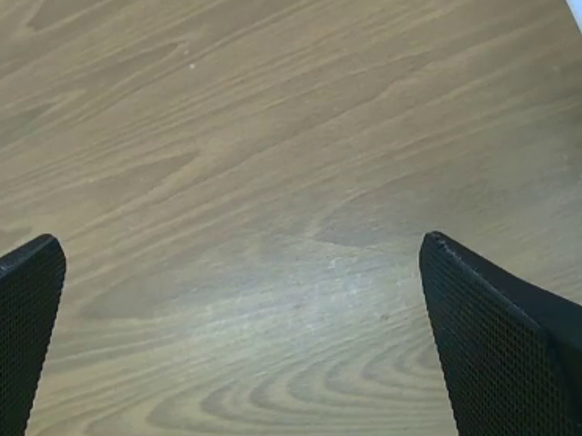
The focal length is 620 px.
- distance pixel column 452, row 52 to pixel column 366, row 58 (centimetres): 4.3
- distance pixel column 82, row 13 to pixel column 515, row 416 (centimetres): 39.3
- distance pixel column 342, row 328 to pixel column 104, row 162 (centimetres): 18.3
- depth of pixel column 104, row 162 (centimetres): 37.7
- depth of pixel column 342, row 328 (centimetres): 29.9
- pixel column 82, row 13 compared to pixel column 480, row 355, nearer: pixel column 480, row 355
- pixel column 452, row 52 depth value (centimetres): 29.3
